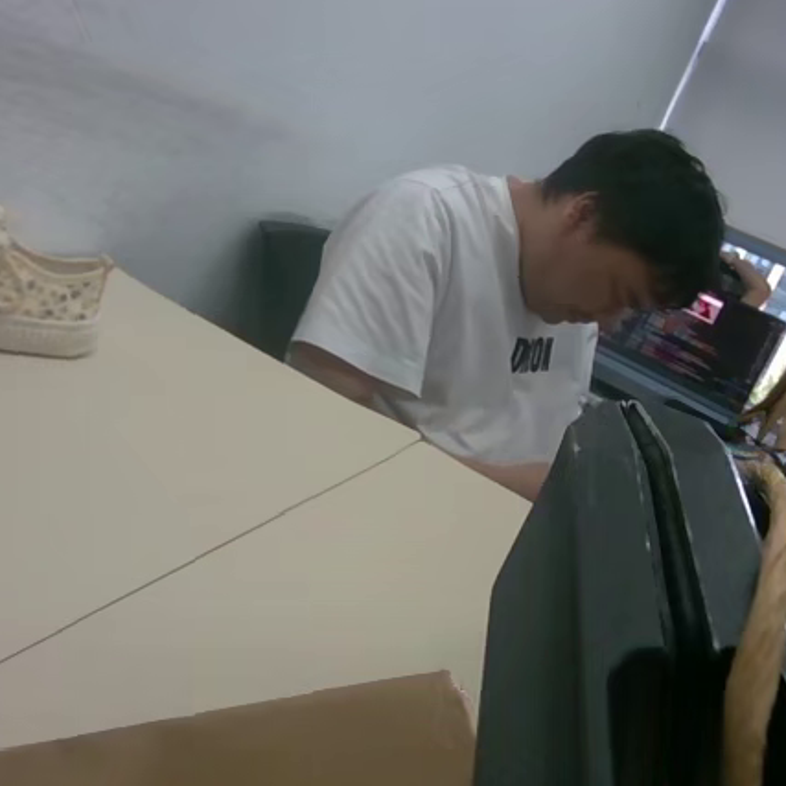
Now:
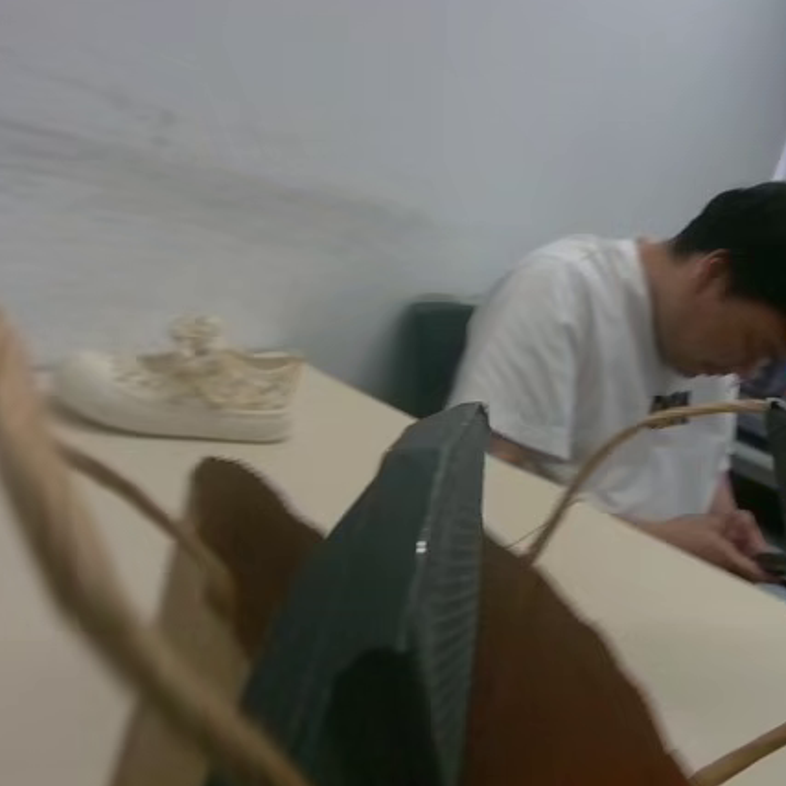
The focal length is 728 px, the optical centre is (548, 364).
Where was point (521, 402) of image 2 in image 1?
[374, 331]
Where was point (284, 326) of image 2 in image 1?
[103, 231]
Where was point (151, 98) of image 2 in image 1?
out of view
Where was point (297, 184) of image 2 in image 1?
[123, 66]
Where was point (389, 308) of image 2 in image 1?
[233, 224]
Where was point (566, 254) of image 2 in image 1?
[432, 181]
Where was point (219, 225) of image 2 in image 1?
[18, 100]
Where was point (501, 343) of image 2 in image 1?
[355, 270]
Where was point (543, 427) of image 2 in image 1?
[396, 360]
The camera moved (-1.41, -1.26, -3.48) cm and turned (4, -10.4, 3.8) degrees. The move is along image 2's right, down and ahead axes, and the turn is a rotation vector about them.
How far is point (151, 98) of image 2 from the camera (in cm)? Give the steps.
Same point in image 1: out of view, so can't triangulate
Estimated depth ~ 66.4 cm
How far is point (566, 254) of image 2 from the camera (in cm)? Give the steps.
Same point in image 1: (432, 181)
Lens distortion: small
With the camera's turn undone = (432, 181) rotated by (-4, 10.4, -3.8) degrees = (556, 240)
Shift in y = 240 - 254 = -14 px
Pixels from centre = 240 - 364 = -124 px
Depth = (focal length * move down - pixels from centre * move ahead) / shift = (728 * (-1.26) - (-124) * (-3.48)) / (-14) = (-917.28 - 431.52) / (-14) = -1348.8 / (-14) = 96.3 cm
